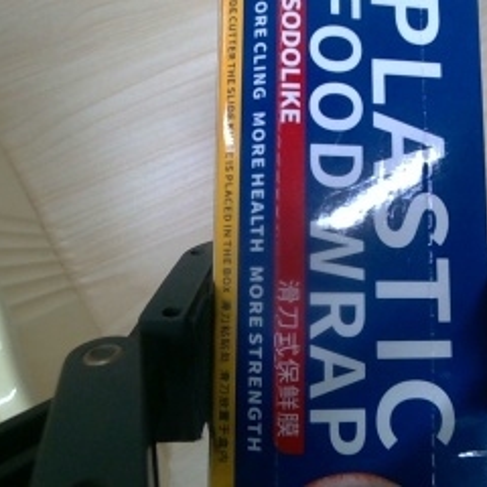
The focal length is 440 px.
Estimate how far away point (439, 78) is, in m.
0.093
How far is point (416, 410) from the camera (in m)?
0.084
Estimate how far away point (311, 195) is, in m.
0.089
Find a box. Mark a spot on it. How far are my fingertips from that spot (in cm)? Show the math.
Where the fingertips would meet: at (336, 268), depth ≈ 11.2 cm
Box: at (352, 360), depth ≈ 8.5 cm
Ahead = object depth − fingertip depth = 8.5 − 11.2 = -2.7 cm
Right of the fingertips ≈ 0.0 cm
Down from the fingertips ≈ 1.6 cm
Total distance = √(ahead² + right² + down²) = √((-2.7)² + 0.0² + 1.6²) = 3.1 cm
